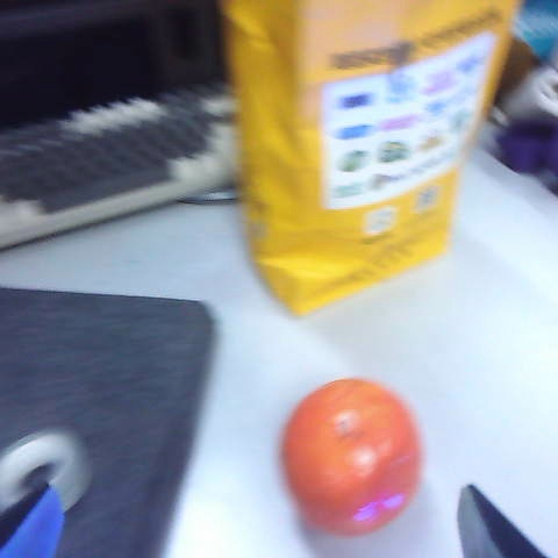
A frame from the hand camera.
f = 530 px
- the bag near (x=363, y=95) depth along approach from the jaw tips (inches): 9.1
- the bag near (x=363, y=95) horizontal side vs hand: right
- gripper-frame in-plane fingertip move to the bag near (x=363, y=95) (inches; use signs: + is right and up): 1.5, 1.1
